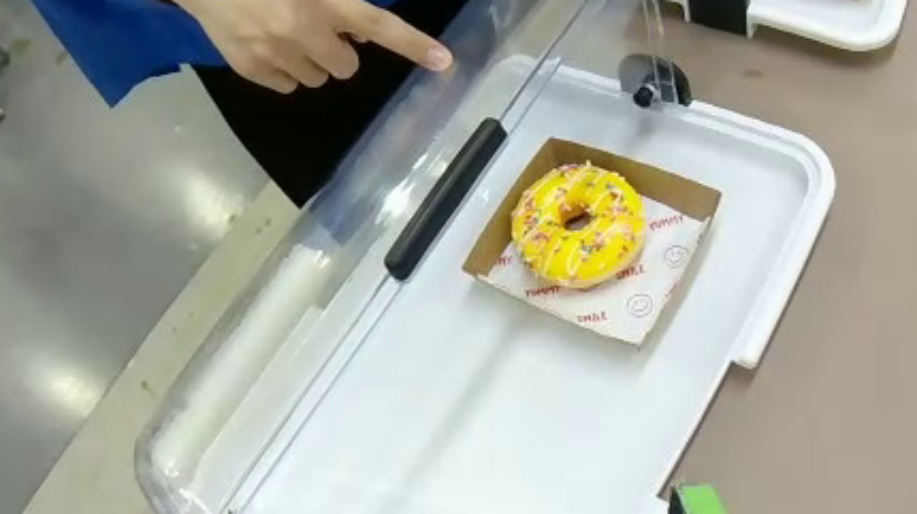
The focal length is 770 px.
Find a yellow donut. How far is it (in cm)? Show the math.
Position in the image: (578, 227)
Edges: (529, 263), (630, 187)
Size in pixels = sqrt((630 - 529)^2 + (263 - 187)^2) = 126 px
Real size ≈ 9.0 cm
Depth = focal length * real size / size in pixels = 770 * 9.0 / 126 = 55.0 cm
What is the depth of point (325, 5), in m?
0.41
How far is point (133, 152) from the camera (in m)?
2.33
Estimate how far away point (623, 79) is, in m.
0.57
